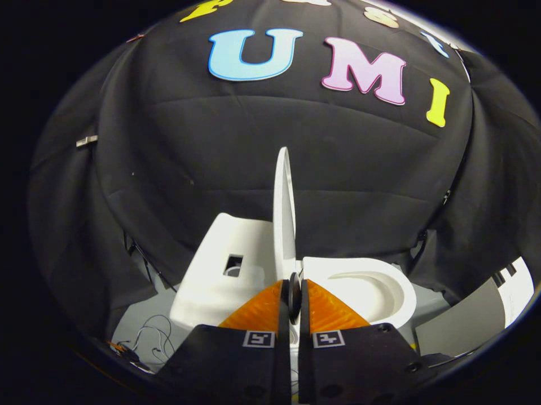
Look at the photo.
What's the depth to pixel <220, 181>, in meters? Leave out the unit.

0.685

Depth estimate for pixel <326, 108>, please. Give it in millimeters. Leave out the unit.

554

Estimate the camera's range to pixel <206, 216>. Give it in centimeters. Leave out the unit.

76.6

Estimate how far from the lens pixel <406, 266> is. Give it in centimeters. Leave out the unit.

100.6

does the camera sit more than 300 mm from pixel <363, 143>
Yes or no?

yes

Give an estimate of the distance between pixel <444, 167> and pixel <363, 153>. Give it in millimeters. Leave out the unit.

564

